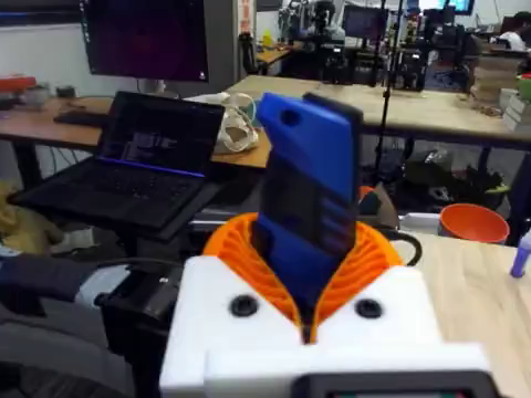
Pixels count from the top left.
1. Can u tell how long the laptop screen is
about 291 millimeters
